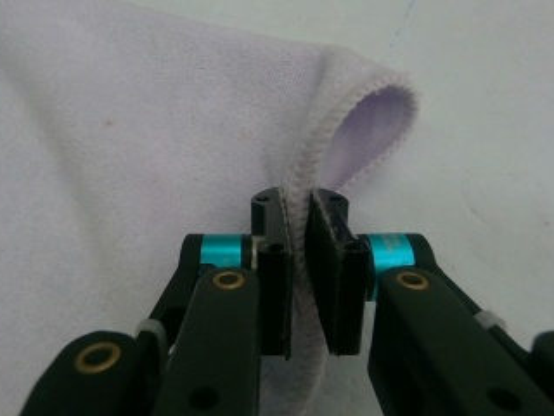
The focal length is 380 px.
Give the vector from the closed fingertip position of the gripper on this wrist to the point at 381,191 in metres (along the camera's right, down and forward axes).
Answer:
(0.029, -0.013, 0.003)

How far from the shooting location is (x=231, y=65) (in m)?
0.144

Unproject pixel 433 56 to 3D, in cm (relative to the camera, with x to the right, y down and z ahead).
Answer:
(5.6, -5.4, 13.8)

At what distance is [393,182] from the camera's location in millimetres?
117

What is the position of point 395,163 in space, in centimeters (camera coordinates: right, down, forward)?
(3.6, -1.4, 11.7)

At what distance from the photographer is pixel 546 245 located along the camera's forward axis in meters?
0.107

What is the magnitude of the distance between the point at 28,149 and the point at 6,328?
0.212 feet

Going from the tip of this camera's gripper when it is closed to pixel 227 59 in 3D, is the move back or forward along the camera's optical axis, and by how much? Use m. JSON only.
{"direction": "forward", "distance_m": 0.032}

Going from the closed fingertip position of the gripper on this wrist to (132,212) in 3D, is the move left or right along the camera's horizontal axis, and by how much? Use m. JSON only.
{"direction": "left", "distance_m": 0.050}

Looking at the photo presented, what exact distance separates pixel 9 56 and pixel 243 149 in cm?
11.9

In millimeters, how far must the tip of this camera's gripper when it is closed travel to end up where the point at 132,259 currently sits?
48

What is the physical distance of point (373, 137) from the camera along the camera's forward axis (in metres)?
0.111

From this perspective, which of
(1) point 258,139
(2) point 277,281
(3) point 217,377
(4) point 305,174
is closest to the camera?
(3) point 217,377

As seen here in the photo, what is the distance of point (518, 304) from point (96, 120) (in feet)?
0.485

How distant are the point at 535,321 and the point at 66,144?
0.156 m

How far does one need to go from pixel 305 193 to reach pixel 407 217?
3.6 cm

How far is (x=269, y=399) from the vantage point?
3.25 inches

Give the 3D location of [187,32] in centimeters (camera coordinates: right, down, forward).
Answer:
(-3.7, -7.3, 15.3)

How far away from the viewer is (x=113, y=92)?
0.467 ft

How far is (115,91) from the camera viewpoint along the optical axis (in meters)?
0.143

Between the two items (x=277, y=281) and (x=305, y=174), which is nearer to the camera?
(x=277, y=281)

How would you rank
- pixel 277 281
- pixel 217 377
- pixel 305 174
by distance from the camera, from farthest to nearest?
pixel 305 174 → pixel 277 281 → pixel 217 377

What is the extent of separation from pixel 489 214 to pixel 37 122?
160 mm

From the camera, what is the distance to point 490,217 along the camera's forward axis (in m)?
0.111

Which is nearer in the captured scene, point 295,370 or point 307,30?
point 295,370

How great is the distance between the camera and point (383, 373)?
2.75 inches
